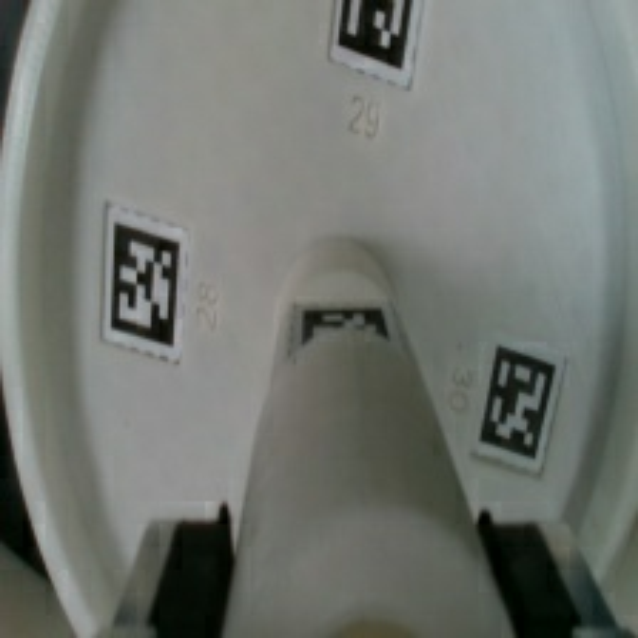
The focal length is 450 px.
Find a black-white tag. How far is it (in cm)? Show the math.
Pixel: (146, 257)
Edges: (107, 281), (187, 283)
Apparent span = sqrt((187 - 107)**2 + (283 - 281)**2) = 80 px
True span ~ 2.5 cm
Distance = focal length * true span / apparent span = 450 * 2.5 / 80 = 14.1 cm
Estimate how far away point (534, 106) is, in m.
0.138
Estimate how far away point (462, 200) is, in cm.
14.3
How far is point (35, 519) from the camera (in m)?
0.143
